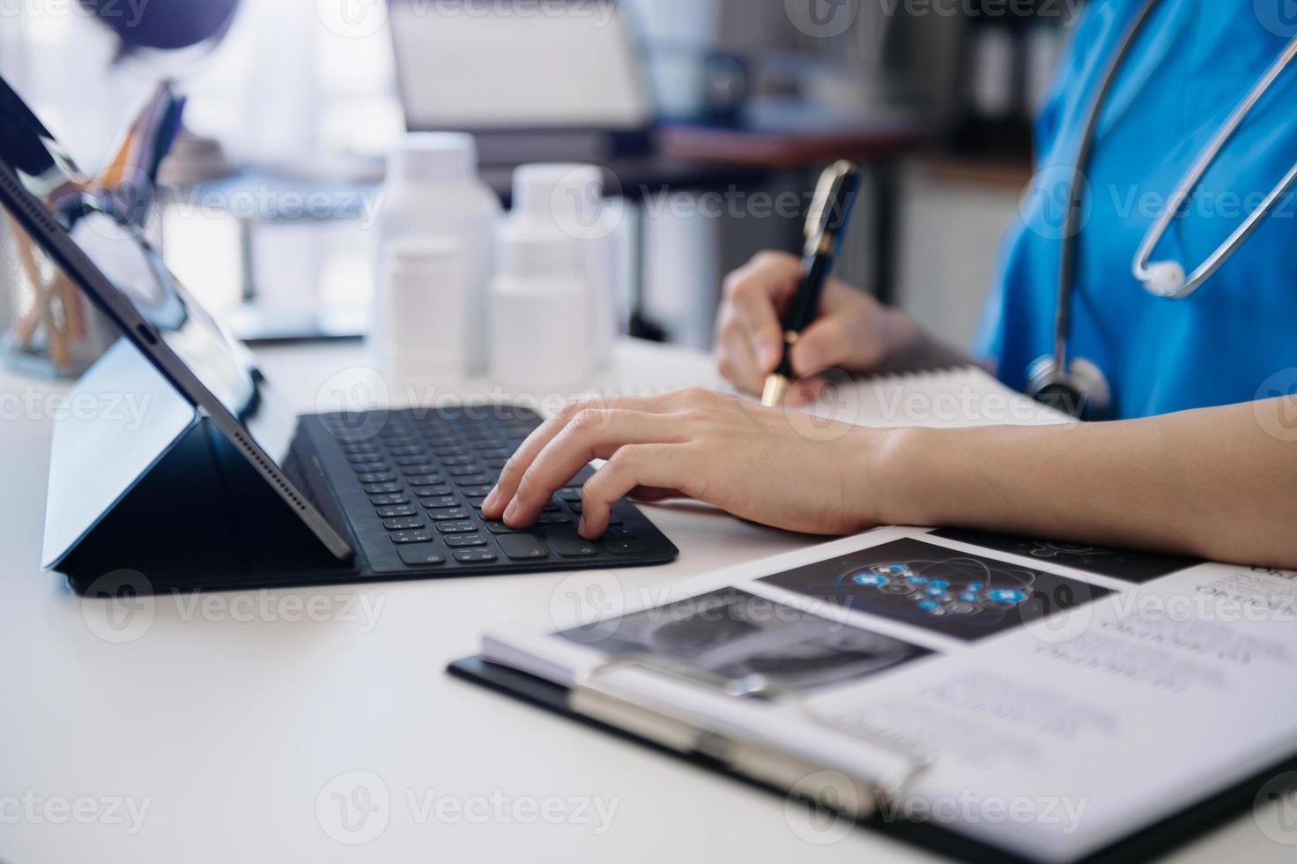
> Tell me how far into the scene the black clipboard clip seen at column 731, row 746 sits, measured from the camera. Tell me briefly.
Around 646 mm.
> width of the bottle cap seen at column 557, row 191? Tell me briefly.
Just about 45 mm.
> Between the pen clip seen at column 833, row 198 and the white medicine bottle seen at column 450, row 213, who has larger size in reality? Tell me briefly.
bigger is the white medicine bottle
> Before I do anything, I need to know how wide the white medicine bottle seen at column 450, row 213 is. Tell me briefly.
Somewhere near 62 mm.
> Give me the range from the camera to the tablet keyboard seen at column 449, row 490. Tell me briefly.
Maybe 829 mm.
